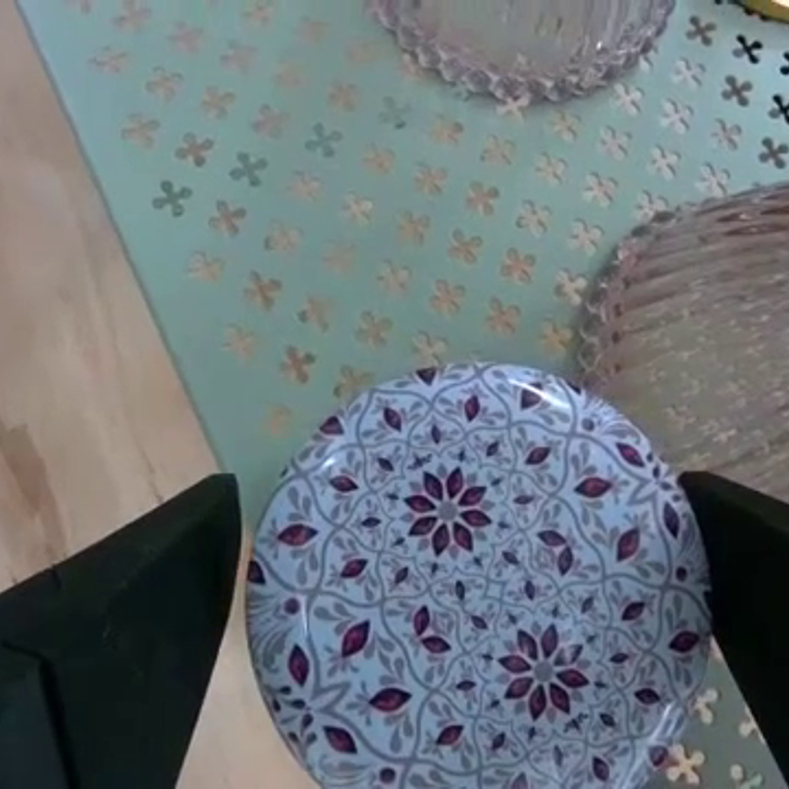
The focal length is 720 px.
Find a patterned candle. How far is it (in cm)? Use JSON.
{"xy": [465, 581], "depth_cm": 8.8}
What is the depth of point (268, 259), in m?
0.136
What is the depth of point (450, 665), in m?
0.086
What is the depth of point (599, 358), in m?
0.132
